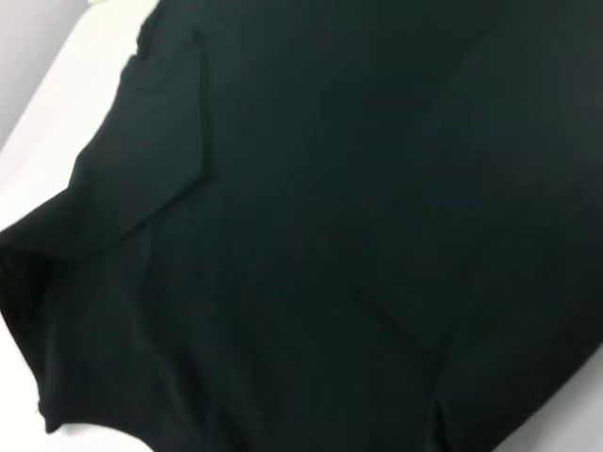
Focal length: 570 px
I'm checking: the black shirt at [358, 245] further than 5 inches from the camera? Yes.
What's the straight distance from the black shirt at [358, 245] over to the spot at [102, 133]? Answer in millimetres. 336 millimetres.
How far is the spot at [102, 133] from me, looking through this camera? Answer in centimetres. 52.8 centimetres.
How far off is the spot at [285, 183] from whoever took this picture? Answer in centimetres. 34.2 centimetres.
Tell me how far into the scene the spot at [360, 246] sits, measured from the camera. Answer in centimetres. 28.6 centimetres.
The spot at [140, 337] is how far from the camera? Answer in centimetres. 36.1 centimetres.
